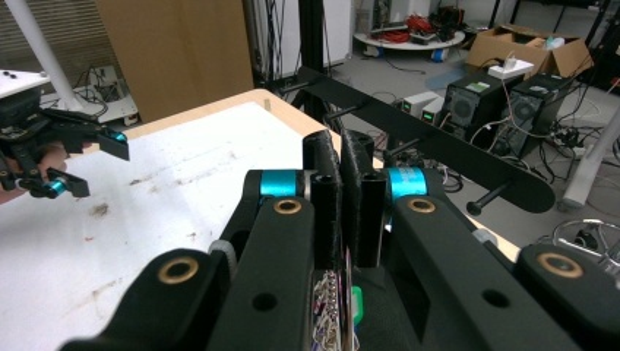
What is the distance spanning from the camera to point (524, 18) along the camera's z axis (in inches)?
108.96

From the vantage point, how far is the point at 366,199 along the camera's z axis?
8.4 cm

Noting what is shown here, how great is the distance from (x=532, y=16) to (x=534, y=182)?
3385 mm

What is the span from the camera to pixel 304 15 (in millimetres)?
1332

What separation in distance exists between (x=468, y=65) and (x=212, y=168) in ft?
8.208

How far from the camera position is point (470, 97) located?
4.604 ft

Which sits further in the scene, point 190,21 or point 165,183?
point 190,21

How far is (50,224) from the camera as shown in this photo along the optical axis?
434mm

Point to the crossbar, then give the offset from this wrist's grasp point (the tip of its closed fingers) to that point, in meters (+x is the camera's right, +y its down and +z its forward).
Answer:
(439, 149), offset (0.086, -0.025, 0.119)

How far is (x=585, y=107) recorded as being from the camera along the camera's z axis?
6.466 ft

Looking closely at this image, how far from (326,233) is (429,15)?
10.995ft

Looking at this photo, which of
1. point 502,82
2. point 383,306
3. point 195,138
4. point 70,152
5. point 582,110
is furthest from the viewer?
point 582,110

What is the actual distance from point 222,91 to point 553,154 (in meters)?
1.908

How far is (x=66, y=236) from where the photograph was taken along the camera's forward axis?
416 mm

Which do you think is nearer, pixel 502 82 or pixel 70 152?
pixel 70 152

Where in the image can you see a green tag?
[356,303]

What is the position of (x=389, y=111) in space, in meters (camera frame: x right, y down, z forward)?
(0.065, -0.051, 0.257)

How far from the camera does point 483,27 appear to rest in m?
2.903

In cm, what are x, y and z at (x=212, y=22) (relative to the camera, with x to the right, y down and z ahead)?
(-55.9, -87.7, 182.1)
